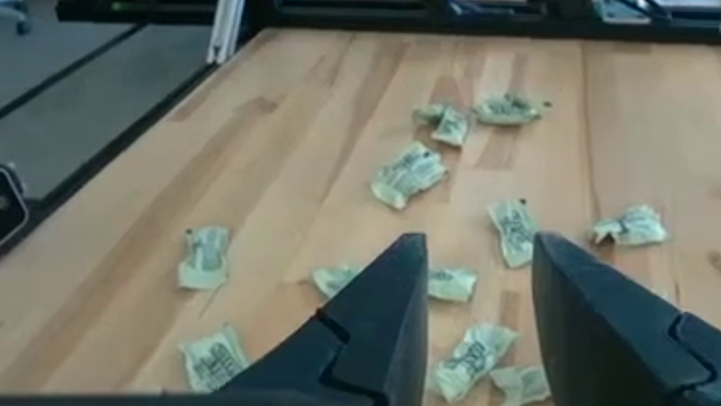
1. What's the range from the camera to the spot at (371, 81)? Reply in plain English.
The depth at the spot at (371, 81) is 24.4 inches.
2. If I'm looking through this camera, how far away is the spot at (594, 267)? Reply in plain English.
The spot at (594, 267) sits 3.5 inches from the camera.
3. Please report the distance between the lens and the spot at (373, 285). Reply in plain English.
The depth of the spot at (373, 285) is 3.4 inches.
